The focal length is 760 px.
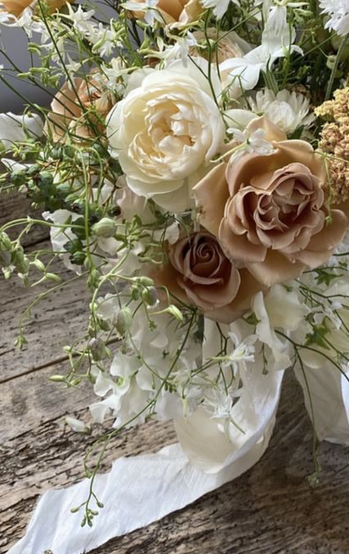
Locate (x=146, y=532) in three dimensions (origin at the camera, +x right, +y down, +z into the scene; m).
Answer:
(-0.02, 0.21, 0.67)

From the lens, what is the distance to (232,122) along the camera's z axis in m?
0.47

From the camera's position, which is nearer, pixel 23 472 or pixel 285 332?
pixel 285 332

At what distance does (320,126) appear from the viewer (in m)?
0.50

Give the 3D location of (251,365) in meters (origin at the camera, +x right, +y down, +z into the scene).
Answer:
(0.06, 0.07, 0.58)

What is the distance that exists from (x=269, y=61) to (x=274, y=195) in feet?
0.30

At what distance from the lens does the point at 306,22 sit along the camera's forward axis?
0.50 meters

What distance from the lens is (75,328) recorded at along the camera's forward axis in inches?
31.8

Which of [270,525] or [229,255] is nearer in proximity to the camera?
[229,255]

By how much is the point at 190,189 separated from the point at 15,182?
110 mm

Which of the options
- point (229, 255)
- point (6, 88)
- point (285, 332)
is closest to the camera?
point (229, 255)

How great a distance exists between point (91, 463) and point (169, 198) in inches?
13.1

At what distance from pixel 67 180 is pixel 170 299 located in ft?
0.35

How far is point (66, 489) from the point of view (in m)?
0.69

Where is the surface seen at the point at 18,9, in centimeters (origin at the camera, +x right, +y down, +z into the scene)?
(-12, -20, 56)

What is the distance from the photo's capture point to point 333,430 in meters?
0.70

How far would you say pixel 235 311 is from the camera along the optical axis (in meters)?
0.50

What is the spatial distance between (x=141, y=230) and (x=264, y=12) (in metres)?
0.16

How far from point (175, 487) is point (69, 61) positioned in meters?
0.38

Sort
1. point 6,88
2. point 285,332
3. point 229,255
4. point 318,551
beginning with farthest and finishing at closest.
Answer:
point 6,88
point 318,551
point 285,332
point 229,255

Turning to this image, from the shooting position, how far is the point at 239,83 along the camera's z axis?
0.47 metres

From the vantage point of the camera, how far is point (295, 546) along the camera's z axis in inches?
25.7

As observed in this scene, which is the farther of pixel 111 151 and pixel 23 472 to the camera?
pixel 23 472
